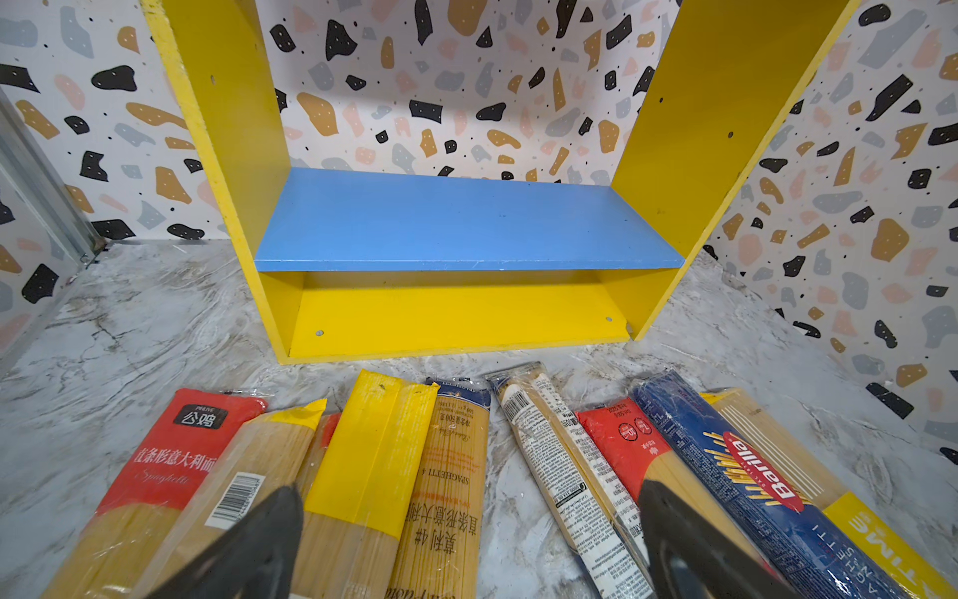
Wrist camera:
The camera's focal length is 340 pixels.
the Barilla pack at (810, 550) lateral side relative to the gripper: Right.
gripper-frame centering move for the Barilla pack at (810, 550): 31.0 centimeters right and 22.6 centimeters down.
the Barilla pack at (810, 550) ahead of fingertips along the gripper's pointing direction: 11.7 centimeters.
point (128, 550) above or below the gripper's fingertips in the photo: Below.
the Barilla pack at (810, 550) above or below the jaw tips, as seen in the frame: Below.
